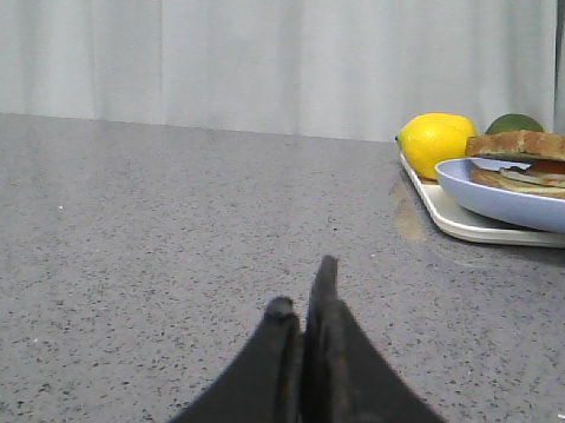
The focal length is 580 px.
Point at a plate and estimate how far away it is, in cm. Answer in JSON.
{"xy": [533, 211], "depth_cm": 41.0}
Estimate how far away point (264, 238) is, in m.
0.437
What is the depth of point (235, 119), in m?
0.789
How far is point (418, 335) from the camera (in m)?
0.317
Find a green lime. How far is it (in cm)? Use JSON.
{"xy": [513, 121], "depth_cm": 63.6}
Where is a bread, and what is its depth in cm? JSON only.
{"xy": [516, 145], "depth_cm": 46.3}
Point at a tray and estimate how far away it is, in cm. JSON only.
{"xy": [466, 225], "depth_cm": 47.8}
